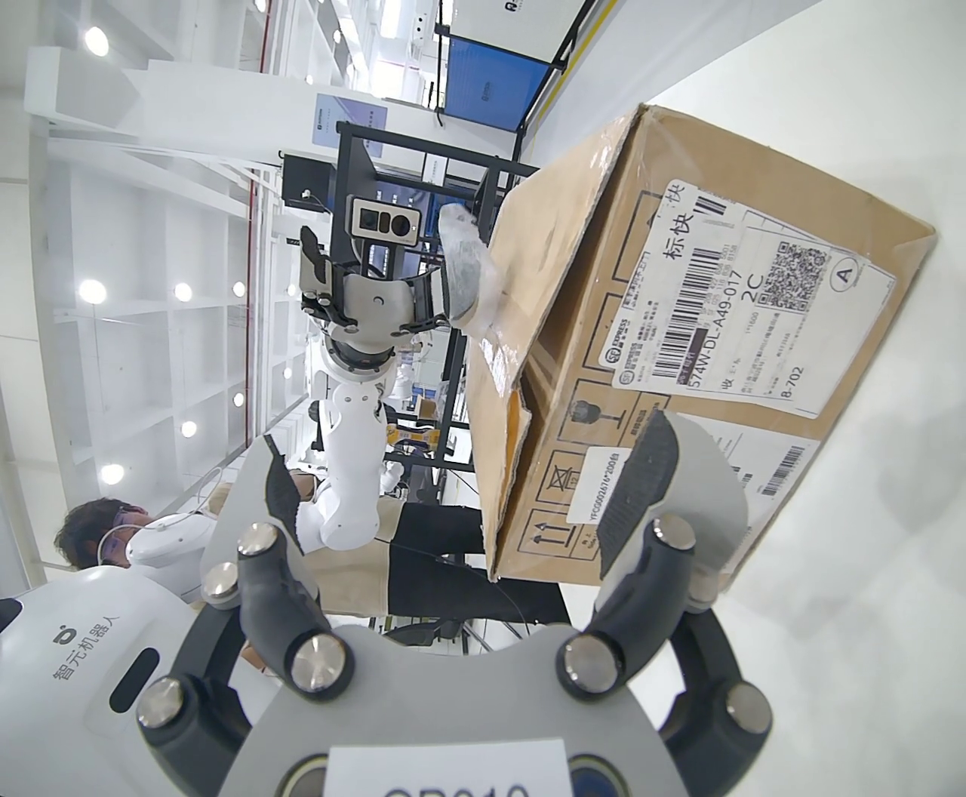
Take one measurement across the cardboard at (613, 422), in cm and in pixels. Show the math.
Real size ~ 23.7 cm
Endpoints: (533, 579), (758, 144)
Size in pixels = sqrt((758 - 533)**2 + (579 - 144)**2) = 490 px
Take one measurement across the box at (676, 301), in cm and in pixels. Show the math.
Real size ~ 23.7 cm
Endpoints: (533, 579), (758, 144)
Size in pixels = sqrt((758 - 533)**2 + (579 - 144)**2) = 490 px
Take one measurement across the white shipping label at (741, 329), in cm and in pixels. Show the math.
Real size ~ 8.0 cm
Endpoints: (715, 398), (784, 224)
Size in pixels = sqrt((784 - 715)**2 + (398 - 224)**2) = 187 px
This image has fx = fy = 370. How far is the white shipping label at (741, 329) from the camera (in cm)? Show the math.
Distance = focal length * real size / size in pixels = 370 * 8.0 / 187 = 15.8 cm
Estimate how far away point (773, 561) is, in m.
0.210
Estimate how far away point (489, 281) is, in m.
0.267
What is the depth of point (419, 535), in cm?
102.6
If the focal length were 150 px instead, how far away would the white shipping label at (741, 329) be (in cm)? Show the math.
Distance = focal length * real size / size in pixels = 150 * 8.0 / 187 = 6.4 cm
